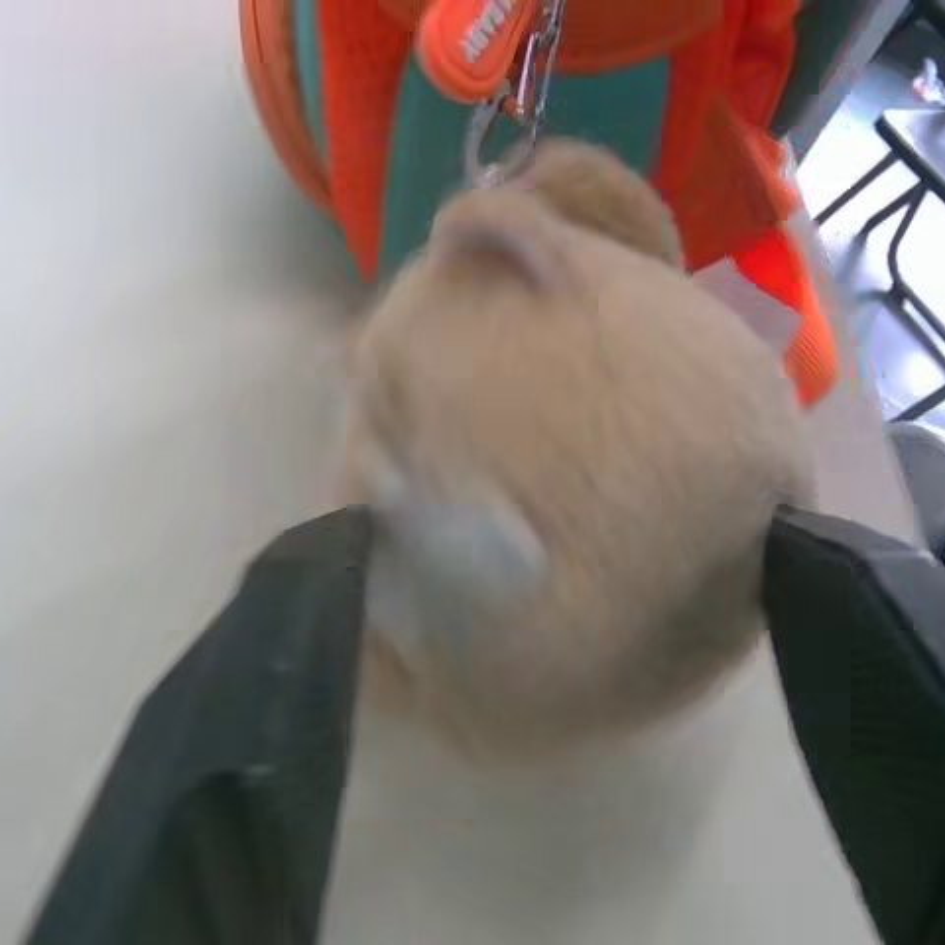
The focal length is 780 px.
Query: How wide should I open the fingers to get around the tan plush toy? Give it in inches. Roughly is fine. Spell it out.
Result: Two inches.
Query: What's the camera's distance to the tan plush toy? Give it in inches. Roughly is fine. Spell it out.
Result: Three inches.
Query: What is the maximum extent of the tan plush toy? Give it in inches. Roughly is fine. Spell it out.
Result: Three inches.
